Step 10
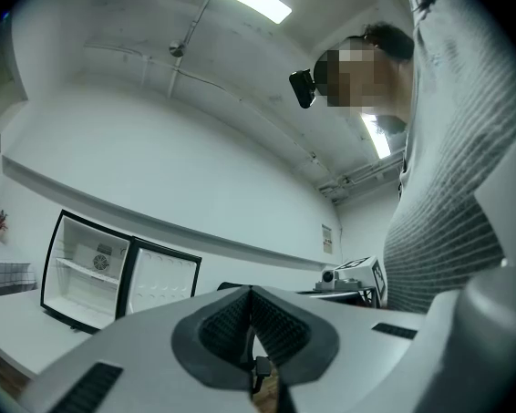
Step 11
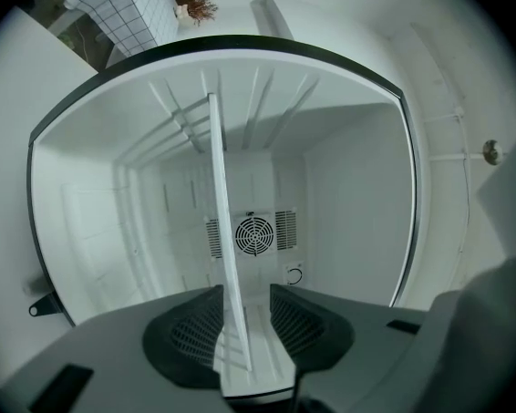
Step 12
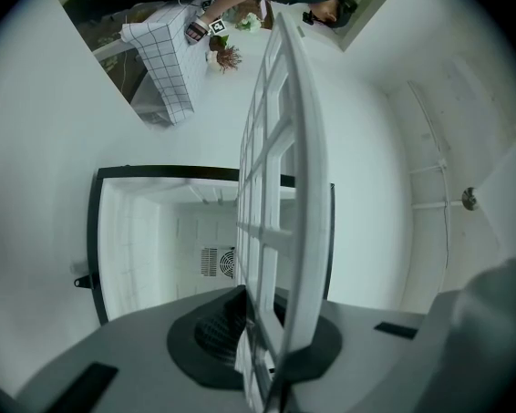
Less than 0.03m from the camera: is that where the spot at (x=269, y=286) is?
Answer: Nope.
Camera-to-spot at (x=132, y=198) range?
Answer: The spot at (x=132, y=198) sits 0.24m from the camera.
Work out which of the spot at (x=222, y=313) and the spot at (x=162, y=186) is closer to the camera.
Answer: Between the spot at (x=222, y=313) and the spot at (x=162, y=186), the one closer to the camera is the spot at (x=222, y=313).
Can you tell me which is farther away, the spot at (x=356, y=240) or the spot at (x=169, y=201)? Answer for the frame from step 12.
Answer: Between the spot at (x=169, y=201) and the spot at (x=356, y=240), the one that lies farther from the camera is the spot at (x=356, y=240).
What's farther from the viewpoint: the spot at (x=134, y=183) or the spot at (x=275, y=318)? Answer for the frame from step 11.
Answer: Between the spot at (x=134, y=183) and the spot at (x=275, y=318), the greater distance from the camera belongs to the spot at (x=134, y=183).
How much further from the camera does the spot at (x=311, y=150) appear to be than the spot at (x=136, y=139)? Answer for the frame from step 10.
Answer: Measured from the camera, the spot at (x=311, y=150) sits behind the spot at (x=136, y=139) by 1.22m.
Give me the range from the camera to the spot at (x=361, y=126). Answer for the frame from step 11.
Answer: Measured from the camera, the spot at (x=361, y=126) is 0.15m away.
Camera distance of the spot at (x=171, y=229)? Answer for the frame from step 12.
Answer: The spot at (x=171, y=229) has a depth from the camera of 0.36m.
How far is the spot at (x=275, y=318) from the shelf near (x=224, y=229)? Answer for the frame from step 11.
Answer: The distance from the spot at (x=275, y=318) to the shelf near (x=224, y=229) is 0.08m.
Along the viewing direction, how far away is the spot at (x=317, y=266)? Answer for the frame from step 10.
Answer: The depth of the spot at (x=317, y=266) is 2.19m.
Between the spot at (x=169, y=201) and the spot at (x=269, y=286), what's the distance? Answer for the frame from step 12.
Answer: The direct distance between the spot at (x=169, y=201) and the spot at (x=269, y=286) works out to 0.35m.
